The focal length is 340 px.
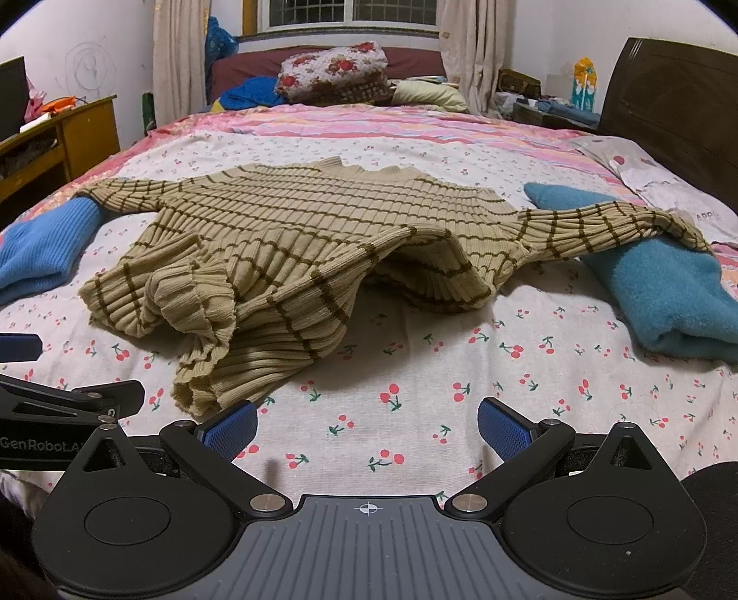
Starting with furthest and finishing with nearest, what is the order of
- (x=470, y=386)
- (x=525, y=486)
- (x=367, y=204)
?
(x=367, y=204), (x=470, y=386), (x=525, y=486)

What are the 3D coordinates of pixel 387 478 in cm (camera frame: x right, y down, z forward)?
(0.9, 8.1, 16.5)

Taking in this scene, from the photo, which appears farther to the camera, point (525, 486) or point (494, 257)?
point (494, 257)

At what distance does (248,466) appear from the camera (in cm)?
16.3

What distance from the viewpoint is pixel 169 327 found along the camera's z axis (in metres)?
0.24

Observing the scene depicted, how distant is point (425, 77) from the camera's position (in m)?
1.48

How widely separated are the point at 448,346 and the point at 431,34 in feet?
7.90

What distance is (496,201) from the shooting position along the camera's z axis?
1.294 ft

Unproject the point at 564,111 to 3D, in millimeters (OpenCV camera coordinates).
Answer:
(911, -975, 1214)

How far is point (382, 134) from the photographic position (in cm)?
71.4

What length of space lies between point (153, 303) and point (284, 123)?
0.82 m

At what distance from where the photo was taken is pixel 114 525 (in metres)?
0.04

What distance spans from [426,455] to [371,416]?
39mm

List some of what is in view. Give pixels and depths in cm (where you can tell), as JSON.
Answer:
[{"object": "folded teal fleece", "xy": [659, 295], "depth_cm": 21.3}, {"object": "folded blue knit", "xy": [32, 258]}, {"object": "dark headboard", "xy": [668, 87]}]

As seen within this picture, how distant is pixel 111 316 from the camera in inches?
8.61

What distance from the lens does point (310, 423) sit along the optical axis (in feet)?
0.61

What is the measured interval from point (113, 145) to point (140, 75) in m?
1.10
